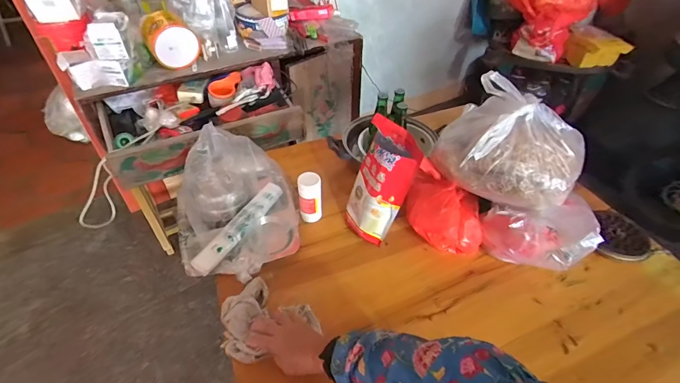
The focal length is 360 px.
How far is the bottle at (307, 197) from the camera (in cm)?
83.7
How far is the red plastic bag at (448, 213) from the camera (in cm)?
81.1
